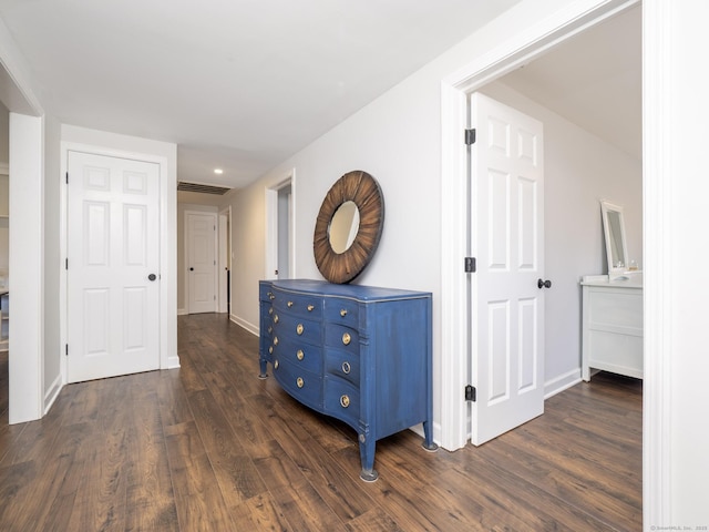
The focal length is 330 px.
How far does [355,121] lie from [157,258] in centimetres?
236

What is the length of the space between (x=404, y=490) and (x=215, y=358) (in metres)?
2.77

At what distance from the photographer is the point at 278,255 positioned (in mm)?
4508

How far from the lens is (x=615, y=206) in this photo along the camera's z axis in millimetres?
3242

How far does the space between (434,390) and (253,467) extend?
3.51 ft

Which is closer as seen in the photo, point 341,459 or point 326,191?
point 341,459

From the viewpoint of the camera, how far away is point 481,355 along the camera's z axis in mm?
1897

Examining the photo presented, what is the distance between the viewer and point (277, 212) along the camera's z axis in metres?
4.42

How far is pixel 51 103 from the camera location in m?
2.46

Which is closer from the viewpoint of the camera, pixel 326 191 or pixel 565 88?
pixel 565 88

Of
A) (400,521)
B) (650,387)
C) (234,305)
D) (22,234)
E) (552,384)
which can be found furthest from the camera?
(234,305)

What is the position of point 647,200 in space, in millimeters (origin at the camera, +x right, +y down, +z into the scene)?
(981, -221, 1091)

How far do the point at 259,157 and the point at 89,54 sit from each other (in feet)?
6.35

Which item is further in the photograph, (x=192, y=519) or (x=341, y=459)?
(x=341, y=459)

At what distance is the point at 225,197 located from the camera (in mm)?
6164

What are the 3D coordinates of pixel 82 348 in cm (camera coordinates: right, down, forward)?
(-248, 75, 297)

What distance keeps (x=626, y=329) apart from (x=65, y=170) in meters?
4.98

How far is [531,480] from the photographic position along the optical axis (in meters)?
1.58

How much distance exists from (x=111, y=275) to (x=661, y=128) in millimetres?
3917

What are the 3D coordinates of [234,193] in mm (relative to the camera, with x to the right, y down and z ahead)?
(-2091, -1262, 5668)

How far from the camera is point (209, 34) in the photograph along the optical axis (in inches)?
67.3

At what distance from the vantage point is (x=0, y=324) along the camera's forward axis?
3764mm

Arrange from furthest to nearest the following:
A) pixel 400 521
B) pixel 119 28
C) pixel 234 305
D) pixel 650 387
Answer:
1. pixel 234 305
2. pixel 119 28
3. pixel 400 521
4. pixel 650 387
